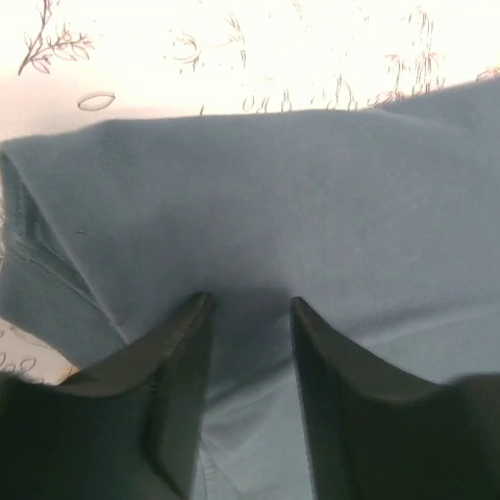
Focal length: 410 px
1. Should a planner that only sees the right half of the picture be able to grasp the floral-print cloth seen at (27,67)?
no
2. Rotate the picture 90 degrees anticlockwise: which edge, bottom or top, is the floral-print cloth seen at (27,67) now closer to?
bottom
